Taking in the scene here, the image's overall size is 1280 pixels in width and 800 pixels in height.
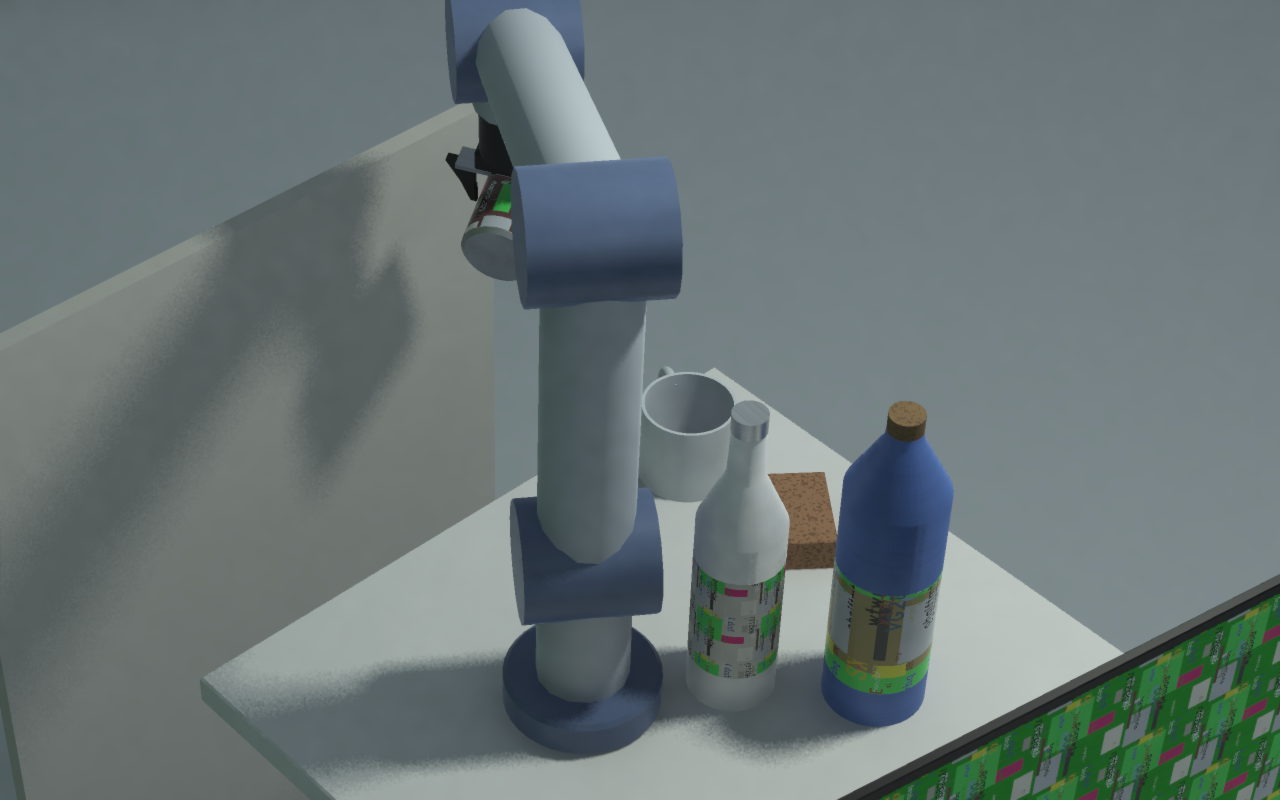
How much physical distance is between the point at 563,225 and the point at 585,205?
0.022m

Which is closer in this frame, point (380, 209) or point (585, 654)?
point (585, 654)

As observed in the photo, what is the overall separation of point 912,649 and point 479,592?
39.6 cm

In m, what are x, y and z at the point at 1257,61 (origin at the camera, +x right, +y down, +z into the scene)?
(1.016, -0.557, 4.504)

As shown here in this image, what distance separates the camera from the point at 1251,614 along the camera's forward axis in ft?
5.957

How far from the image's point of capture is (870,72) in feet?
14.587

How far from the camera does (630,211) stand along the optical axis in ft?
6.289

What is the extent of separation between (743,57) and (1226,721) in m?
2.706

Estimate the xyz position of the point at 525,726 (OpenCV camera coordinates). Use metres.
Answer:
(-0.094, 0.269, 2.254)

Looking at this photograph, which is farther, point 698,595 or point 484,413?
point 484,413

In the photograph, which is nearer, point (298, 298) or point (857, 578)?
point (857, 578)

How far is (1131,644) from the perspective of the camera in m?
3.498

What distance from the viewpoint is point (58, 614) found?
8.725 ft

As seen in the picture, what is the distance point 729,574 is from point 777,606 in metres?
0.069

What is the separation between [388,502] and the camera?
2.948m

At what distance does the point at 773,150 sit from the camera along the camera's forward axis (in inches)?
168.39

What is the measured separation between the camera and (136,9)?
4.519m
